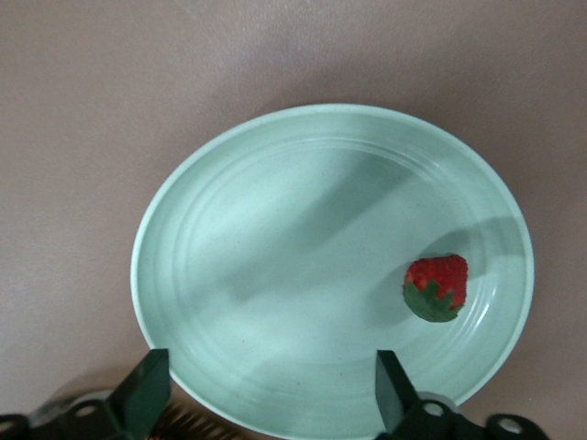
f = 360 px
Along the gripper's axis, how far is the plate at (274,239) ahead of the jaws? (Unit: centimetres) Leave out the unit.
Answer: 2.9
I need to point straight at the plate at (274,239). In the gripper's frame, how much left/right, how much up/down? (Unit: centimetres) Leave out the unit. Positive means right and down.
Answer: [-0.1, -5.2]
